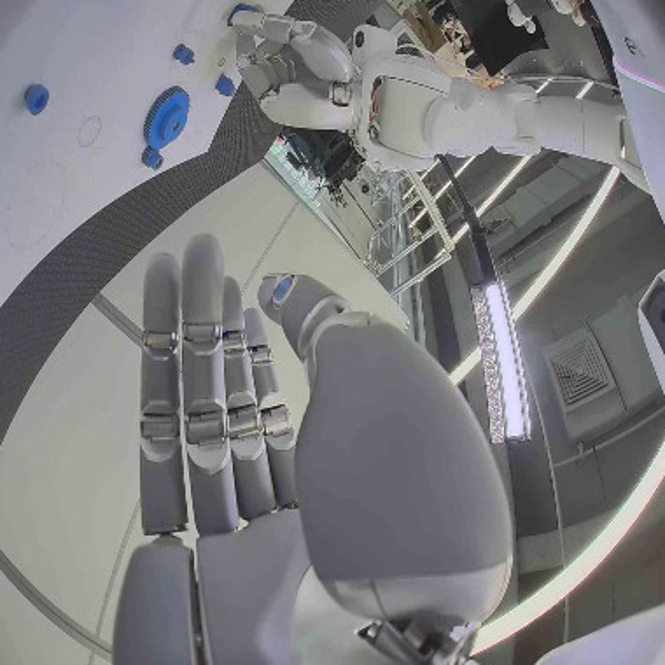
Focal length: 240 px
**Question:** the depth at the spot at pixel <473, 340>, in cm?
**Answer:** 194.0 cm

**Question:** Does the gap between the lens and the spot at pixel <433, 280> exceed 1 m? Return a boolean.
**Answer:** True

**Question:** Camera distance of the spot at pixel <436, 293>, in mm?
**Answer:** 2456 mm

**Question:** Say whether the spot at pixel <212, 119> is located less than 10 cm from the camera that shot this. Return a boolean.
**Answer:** False

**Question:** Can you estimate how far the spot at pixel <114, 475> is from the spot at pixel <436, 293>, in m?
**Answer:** 2.920 m

